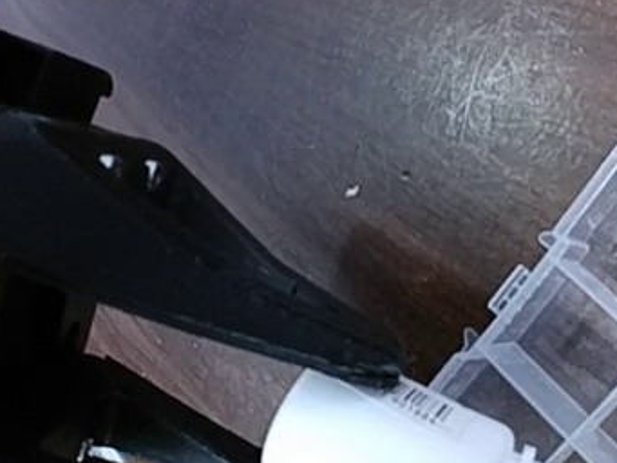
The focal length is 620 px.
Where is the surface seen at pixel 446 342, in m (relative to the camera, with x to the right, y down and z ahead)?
(0.035, 0.029, 0.154)

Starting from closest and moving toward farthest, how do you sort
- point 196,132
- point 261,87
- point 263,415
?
1. point 263,415
2. point 261,87
3. point 196,132

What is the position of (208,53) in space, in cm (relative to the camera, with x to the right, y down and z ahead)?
(-4.2, -7.2, 24.3)

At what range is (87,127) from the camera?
10.7 cm

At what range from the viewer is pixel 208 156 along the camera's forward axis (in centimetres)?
23.2

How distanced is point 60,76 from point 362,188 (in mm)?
92

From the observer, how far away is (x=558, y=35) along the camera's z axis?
0.143 meters

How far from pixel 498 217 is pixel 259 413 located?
0.103 metres

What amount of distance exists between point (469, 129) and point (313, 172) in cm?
5.5

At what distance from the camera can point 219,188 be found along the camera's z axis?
22.5cm

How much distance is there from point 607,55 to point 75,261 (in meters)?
0.125

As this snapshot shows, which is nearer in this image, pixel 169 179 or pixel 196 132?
pixel 169 179

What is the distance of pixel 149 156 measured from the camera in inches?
5.00

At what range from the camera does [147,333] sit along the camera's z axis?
24.6 centimetres

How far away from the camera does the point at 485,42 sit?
15.7cm

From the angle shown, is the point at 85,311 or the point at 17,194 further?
the point at 85,311

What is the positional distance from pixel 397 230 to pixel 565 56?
0.065m

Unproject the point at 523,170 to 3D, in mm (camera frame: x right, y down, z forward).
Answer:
(53, -15, 145)

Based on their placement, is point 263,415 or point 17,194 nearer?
point 17,194

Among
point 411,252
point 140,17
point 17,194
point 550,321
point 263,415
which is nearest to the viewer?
point 17,194

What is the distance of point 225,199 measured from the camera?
0.221 meters

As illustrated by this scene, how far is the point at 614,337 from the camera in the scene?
4.74 inches

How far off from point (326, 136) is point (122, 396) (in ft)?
0.330
